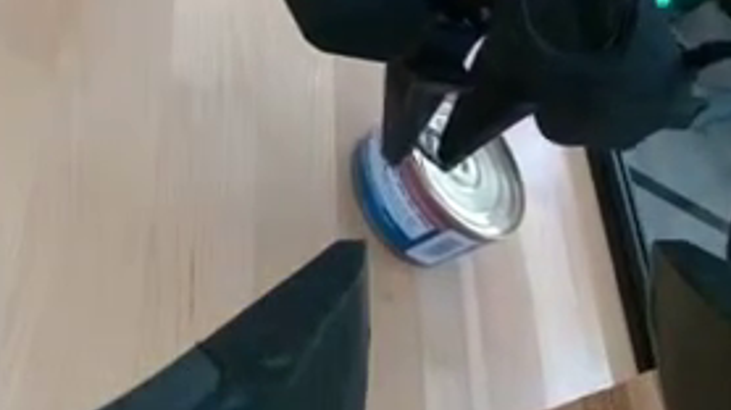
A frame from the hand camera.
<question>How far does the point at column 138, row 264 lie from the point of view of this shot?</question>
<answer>Estimated at 332 mm.</answer>
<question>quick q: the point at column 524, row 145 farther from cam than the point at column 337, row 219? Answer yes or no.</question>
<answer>yes</answer>
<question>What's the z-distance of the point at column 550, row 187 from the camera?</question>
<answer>Its depth is about 570 mm.</answer>
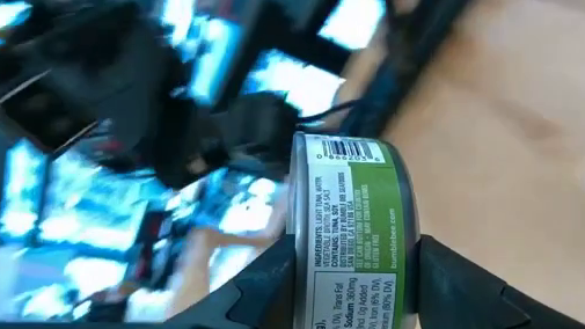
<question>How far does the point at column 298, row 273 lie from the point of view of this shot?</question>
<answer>Estimated at 87 mm.</answer>
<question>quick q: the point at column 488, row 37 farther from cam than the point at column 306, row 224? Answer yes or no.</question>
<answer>yes</answer>
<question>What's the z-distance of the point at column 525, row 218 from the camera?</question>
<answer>Its depth is about 250 mm.</answer>
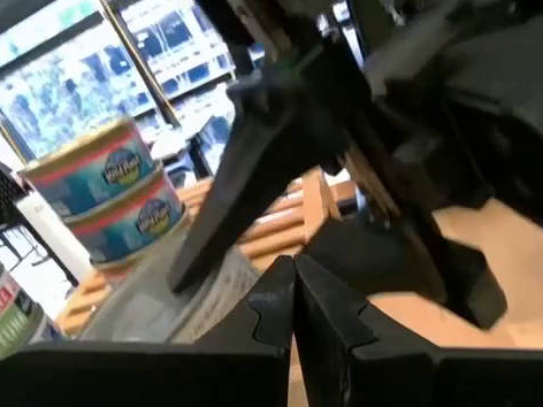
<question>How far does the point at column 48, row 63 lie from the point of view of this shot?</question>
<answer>Estimated at 3063 mm.</answer>
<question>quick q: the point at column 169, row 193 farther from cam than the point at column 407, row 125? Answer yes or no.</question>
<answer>yes</answer>
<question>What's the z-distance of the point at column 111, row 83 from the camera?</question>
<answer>Its depth is about 3144 mm.</answer>
